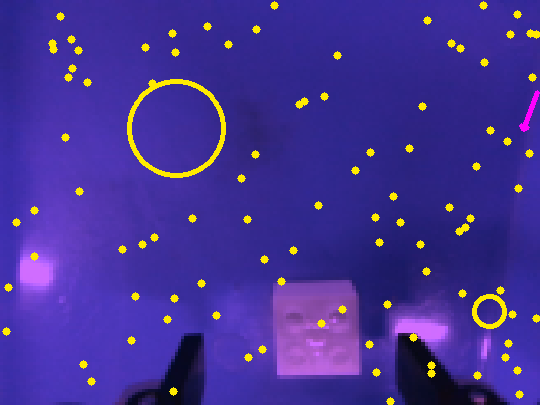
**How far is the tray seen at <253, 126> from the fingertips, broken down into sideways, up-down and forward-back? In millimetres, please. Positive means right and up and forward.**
(-20, +88, +10)

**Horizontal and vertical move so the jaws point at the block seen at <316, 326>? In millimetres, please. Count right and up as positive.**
(+5, +12)

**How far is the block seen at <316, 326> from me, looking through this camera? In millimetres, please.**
149

